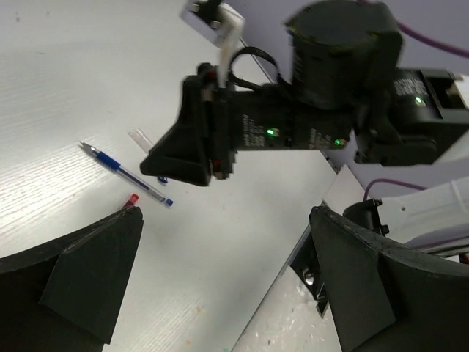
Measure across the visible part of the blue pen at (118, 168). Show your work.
Real size ≈ 13.8 cm
Edge pixels: (80, 142), (171, 205)
Apparent size = sqrt((171 - 80)^2 + (205 - 142)^2) = 111 px
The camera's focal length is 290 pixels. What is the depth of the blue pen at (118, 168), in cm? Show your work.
Depth = focal length * real size / apparent size = 290 * 13.8 / 111 = 36.1 cm
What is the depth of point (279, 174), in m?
0.578
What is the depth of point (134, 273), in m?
0.329
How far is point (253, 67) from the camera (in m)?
0.690
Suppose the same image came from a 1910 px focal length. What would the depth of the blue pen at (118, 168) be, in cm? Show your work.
Depth = focal length * real size / apparent size = 1910 * 13.8 / 111 = 237.5 cm
